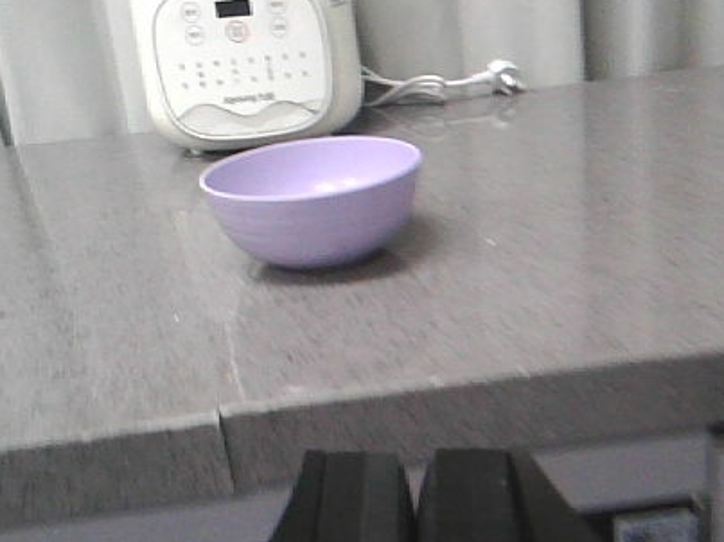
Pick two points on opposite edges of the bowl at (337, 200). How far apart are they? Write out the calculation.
Real size: about 11.5 cm
Edge pixels: (213, 213), (414, 193)
Size in pixels = sqrt((414 - 213)^2 + (213 - 193)^2) = 202 px
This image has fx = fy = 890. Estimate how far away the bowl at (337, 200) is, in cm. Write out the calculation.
Distance = focal length * real size / size in pixels = 890 * 11.5 / 202 = 50.7 cm
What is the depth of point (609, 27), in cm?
99.7
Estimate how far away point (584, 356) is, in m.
0.40
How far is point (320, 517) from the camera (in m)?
0.10
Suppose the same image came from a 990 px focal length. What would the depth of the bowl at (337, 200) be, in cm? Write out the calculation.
Distance = focal length * real size / size in pixels = 990 * 11.5 / 202 = 56.4 cm
